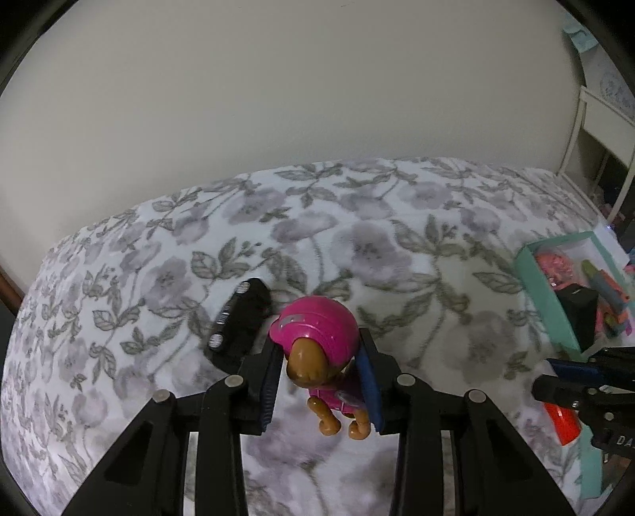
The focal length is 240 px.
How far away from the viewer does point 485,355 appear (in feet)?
0.488

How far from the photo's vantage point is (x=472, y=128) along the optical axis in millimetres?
305

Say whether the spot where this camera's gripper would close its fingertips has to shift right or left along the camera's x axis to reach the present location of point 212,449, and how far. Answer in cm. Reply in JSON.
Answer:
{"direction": "left", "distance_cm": 2.7}

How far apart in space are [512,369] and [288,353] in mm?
178

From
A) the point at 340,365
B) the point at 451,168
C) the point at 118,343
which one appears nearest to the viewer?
the point at 340,365

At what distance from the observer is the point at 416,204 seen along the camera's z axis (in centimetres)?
26.0

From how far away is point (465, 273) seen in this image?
0.197 m

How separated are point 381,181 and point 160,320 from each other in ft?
0.985

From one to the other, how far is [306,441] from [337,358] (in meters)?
0.081

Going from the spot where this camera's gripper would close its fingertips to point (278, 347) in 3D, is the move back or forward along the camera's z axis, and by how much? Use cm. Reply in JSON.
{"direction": "back", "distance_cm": 3.0}

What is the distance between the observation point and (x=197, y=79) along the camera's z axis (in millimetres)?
232

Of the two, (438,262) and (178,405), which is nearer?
(178,405)

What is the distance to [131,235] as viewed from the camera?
28.0cm

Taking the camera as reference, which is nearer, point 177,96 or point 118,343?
point 118,343

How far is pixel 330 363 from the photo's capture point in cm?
9.6

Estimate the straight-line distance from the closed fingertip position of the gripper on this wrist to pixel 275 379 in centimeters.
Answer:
4.3

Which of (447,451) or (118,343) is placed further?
(118,343)

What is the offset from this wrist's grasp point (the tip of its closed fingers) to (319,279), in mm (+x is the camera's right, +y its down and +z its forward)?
(3, -29, 76)

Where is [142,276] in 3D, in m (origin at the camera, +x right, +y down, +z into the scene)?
(-0.199, 0.004, 0.228)

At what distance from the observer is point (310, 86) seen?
0.872 feet

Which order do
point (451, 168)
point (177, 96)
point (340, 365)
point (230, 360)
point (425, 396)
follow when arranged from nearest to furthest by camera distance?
point (425, 396), point (340, 365), point (230, 360), point (177, 96), point (451, 168)

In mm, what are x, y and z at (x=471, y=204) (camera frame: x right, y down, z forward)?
(199, -87, 259)

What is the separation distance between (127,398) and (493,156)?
640mm

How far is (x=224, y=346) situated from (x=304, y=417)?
0.070 meters

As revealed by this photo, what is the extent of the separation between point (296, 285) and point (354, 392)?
0.116 meters

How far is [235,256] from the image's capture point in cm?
23.2

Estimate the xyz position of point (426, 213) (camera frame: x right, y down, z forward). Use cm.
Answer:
(12.3, -6.6, 24.7)
